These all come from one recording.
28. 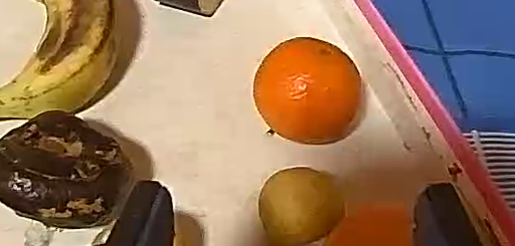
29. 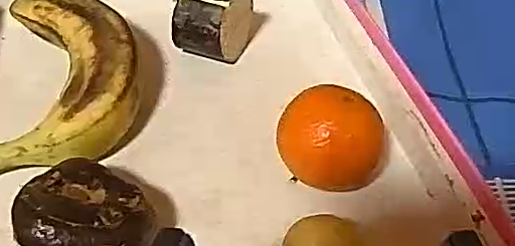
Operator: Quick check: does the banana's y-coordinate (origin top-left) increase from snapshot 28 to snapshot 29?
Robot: yes
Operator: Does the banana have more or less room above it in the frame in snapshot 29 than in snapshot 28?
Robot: more
